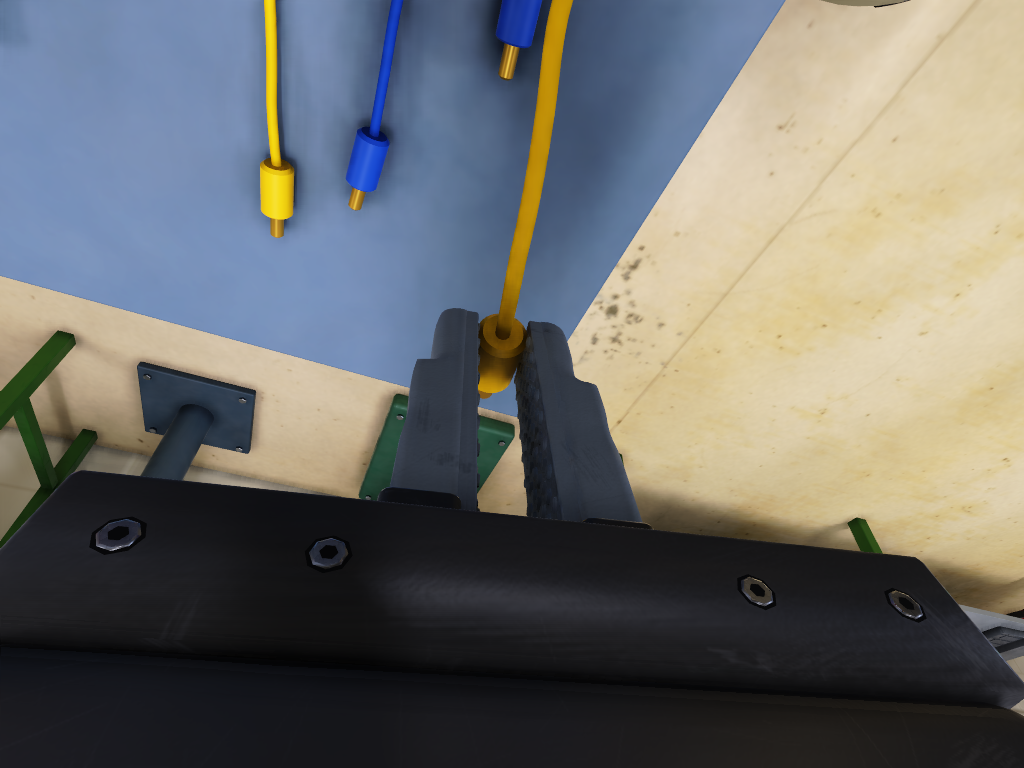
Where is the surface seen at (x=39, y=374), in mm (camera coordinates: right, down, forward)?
(-1208, -24, 1363)

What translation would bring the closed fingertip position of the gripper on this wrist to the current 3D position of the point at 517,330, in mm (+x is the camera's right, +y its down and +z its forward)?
(6, -4, -9)

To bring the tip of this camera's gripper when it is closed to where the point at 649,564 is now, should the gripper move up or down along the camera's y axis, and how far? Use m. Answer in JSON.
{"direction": "down", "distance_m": 0.033}

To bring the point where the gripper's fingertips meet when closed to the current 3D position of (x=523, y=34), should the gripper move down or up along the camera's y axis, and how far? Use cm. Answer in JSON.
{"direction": "up", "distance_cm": 11.7}

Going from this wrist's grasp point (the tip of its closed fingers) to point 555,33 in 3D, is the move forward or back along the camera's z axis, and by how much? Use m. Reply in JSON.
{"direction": "back", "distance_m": 0.046}

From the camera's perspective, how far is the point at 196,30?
206 millimetres

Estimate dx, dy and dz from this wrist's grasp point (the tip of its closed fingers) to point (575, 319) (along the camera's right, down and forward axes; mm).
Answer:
(41, -26, 154)

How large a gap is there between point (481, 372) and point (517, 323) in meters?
0.018

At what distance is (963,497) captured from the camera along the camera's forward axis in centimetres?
202.6

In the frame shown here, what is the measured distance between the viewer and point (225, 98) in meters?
0.224

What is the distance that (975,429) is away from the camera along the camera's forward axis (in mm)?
1740

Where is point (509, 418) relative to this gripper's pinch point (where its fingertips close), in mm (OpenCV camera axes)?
(-4, 122, 1561)

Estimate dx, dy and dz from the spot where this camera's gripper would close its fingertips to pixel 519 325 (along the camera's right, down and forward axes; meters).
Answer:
(0.006, -0.005, -0.008)

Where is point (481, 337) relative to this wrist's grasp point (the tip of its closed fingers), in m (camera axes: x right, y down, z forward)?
(-0.004, -0.002, -0.011)

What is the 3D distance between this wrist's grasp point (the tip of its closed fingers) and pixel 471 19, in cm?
13.9

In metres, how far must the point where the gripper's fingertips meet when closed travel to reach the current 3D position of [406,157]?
0.135

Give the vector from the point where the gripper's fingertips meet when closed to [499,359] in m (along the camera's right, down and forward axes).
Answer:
(0.001, 0.004, -0.011)

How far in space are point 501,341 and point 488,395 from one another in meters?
0.034

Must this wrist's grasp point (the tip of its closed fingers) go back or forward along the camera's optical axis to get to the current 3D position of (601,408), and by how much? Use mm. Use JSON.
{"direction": "back", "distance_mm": 36}
